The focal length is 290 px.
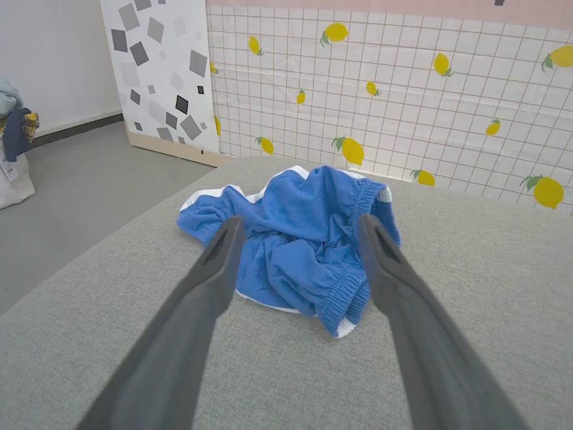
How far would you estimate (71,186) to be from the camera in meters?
1.193

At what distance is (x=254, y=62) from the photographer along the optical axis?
0.991 metres

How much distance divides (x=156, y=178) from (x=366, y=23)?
0.989m

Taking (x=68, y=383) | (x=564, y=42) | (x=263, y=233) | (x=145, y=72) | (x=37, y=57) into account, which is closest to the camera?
(x=68, y=383)

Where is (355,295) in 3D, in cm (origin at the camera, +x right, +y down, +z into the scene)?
(5.2, 6.2, 22.6)

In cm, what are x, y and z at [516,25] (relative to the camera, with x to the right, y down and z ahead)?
(56.6, -46.5, 67.2)

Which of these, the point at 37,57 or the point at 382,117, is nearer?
the point at 382,117

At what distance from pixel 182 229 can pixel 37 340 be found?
170mm

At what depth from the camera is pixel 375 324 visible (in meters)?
0.249

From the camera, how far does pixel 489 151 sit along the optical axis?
834mm

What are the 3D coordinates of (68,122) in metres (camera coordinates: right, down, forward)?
(-1.197, -0.511, 1.567)

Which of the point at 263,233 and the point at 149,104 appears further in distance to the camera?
the point at 149,104

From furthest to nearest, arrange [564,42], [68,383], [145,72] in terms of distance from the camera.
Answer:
[145,72], [564,42], [68,383]

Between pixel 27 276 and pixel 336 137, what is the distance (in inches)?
40.25

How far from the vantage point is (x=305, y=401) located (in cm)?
20.3

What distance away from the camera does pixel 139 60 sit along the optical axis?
3.877ft

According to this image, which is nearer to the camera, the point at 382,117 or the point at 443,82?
the point at 443,82

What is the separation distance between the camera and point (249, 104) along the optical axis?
42.64 inches

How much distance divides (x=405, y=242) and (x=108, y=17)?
1.424 m

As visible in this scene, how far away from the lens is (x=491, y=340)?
236 millimetres

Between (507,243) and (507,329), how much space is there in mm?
136

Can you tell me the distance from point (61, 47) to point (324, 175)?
178.3 centimetres

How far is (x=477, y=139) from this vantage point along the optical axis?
83.2cm
